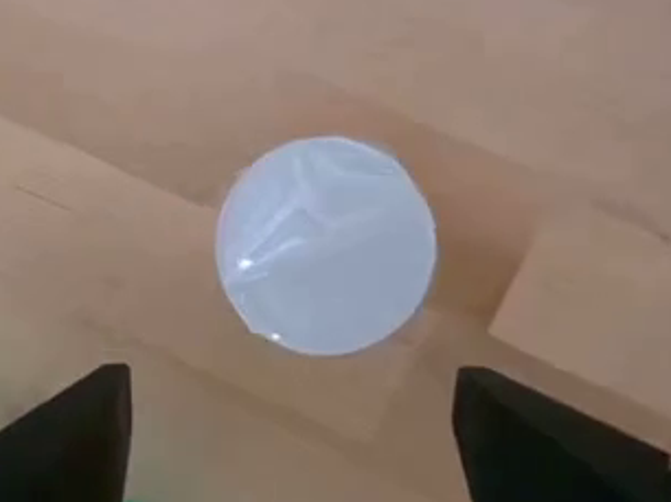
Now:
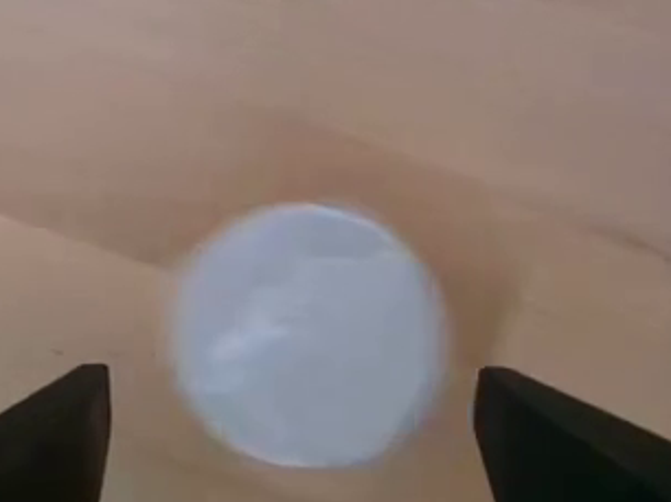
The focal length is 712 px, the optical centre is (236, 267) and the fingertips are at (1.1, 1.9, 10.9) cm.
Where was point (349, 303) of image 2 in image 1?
[361, 220]
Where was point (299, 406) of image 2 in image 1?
[314, 304]
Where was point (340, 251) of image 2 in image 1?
[358, 174]
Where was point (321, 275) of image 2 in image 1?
[340, 194]
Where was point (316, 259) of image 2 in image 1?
[338, 180]
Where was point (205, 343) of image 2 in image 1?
[240, 242]
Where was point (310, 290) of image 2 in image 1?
[331, 207]
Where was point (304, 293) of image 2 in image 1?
[326, 210]
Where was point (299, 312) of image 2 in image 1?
[321, 227]
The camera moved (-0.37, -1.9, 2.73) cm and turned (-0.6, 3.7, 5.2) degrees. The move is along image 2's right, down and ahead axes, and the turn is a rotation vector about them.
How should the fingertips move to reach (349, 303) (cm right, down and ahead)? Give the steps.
Match in image 1: (361, 220)
Lens distortion: small
Corrected for the turn = (361, 220) rotated by (0.6, -3.7, -5.2) degrees = (309, 204)
Parallax in y = 204 - 303 = -99 px
Pixels from centre = 204 - 267 = -63 px
Depth = (focal length * move down - pixels from centre * move ahead) / parallax = (712 * (-1.9) - (-63) * 2.73) / (-99) = (-1352.8 - (-171.99)) / (-99) = -1180.81 / (-99) = 11.9 cm
Right of the camera = (x - centre x) * depth / focal length = (349 - 236) * 11.9 / 712 = 1.9 cm
Down from the camera = (y - centre y) * depth / focal length = (303 - 267) * 11.9 / 712 = 0.6 cm
From the fingertips = (right, down, depth) - fingertips = (1.9, 0.6, 11.9) - (1.1, 1.9, 10.9) = (0.8, -1.3, 1.0) cm
Between the fingers? maybe
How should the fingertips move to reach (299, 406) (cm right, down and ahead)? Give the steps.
Match in image 1: (314, 304)
Lens distortion: small
Corrected for the turn = (314, 304) rotated by (0.6, -3.7, -5.2) degrees = (270, 291)
Parallax in y = 291 - 406 = -115 px
Pixels from centre = 291 - 267 = 24 px
Depth = (focal length * move down - pixels from centre * move ahead) / parallax = (712 * (-1.9) - 24 * 2.73) / (-115) = (-1352.8 - 65.52) / (-115) = -1418.32 / (-115) = 12.3 cm
Right of the camera = (x - centre x) * depth / focal length = (299 - 236) * 12.3 / 712 = 1.1 cm
Down from the camera = (y - centre y) * depth / focal length = (406 - 267) * 12.3 / 712 = 2.4 cm
From the fingertips = (right, down, depth) - fingertips = (1.1, 2.4, 12.3) - (1.1, 1.9, 10.9) = (0.0, 0.5, 1.4) cm
Between the fingers? maybe
